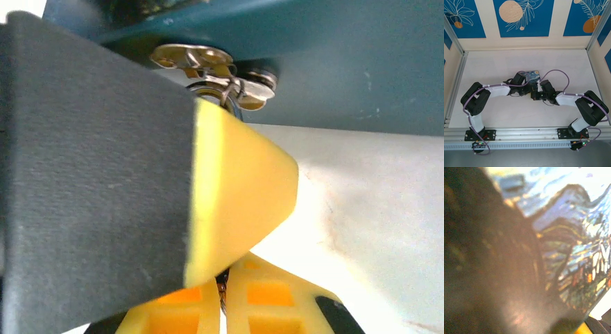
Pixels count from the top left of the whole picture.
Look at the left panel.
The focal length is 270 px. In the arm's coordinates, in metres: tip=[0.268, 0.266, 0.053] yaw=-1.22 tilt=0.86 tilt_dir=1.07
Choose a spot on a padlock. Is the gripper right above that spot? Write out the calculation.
Padlock: pixel (208, 62)
Spot straight below the gripper: (224, 265)
Error right in the picture ≈ 0.018 m (measured parallel to the ground, though from here the point appears left of the landing spot)
Error up in the picture ≈ 0.055 m
Picture right, in the arm's axes = (cos(yaw), sin(yaw)) = (cos(-1.22), sin(-1.22)) = (0.344, -0.939)
Picture up, in the arm's axes = (-sin(yaw), cos(yaw)) = (0.939, 0.344)
Move = error right * picture right + error up * picture up = 0.018 * (0.344, -0.939) + 0.055 * (0.939, 0.344) = (0.058, 0.002) m
New position = tip + move = (0.268, 0.266) + (0.058, 0.002) = (0.326, 0.268) m
Length of the move = sqrt(0.058^2 + 0.002^2) = 0.058 m
Lined up (within 0.02 m)? 0.058 >= 0.02, so no
